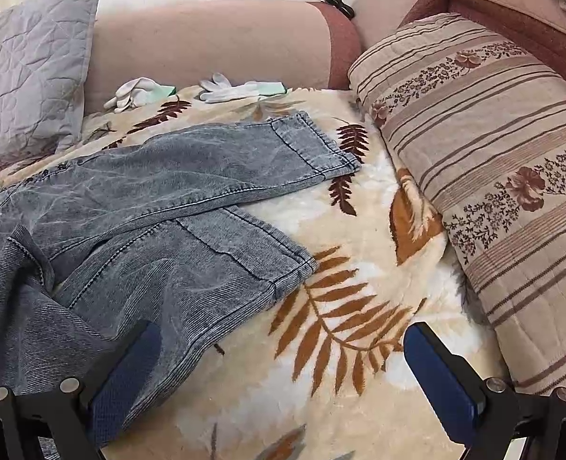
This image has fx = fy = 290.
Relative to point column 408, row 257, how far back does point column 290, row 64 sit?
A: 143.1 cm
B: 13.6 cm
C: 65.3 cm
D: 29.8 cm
D: 29.8 cm
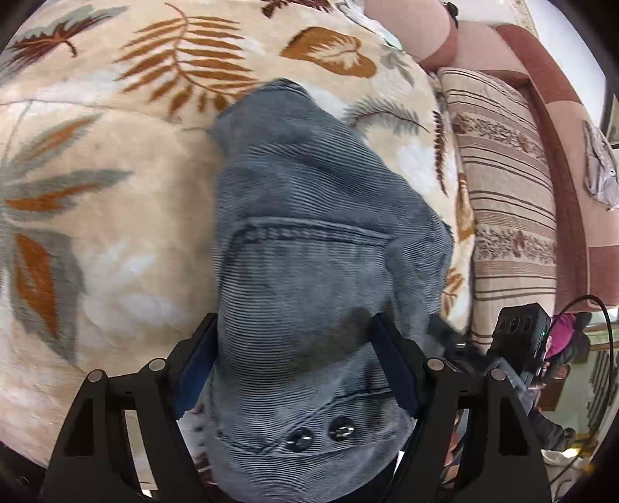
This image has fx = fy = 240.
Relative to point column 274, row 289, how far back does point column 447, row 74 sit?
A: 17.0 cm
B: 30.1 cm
B: 30.1 cm
